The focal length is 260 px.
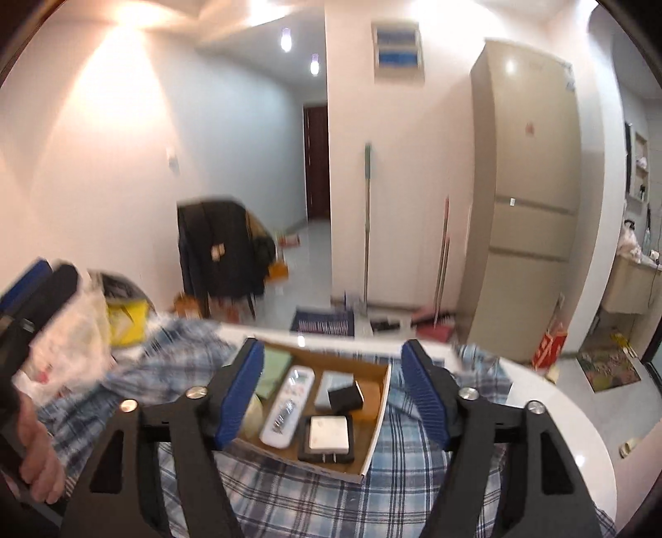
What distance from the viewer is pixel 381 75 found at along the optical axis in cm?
121.7

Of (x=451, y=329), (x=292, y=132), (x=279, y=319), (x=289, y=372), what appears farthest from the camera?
(x=292, y=132)

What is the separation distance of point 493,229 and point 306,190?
12.588 ft

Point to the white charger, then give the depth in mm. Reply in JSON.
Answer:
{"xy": [329, 433], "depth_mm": 267}

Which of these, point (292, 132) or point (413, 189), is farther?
point (292, 132)

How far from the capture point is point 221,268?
1.454 meters

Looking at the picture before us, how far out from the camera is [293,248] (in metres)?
3.256

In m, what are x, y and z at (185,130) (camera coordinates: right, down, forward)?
(-1.244, -1.260, 1.666)

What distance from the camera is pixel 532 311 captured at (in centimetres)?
105.4

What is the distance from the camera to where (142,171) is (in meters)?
1.366

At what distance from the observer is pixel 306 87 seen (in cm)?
342.9

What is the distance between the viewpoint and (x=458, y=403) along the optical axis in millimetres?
72

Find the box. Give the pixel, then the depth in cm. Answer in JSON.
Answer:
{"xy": [379, 418], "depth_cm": 27.4}

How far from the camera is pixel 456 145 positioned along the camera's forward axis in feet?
4.151

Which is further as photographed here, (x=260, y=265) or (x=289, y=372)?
(x=260, y=265)

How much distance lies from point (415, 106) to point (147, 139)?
188.5 centimetres

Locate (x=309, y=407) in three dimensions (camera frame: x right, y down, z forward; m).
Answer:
(-0.030, 0.189, 0.333)

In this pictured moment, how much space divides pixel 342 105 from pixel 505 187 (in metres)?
1.111

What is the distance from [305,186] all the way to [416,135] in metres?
3.268
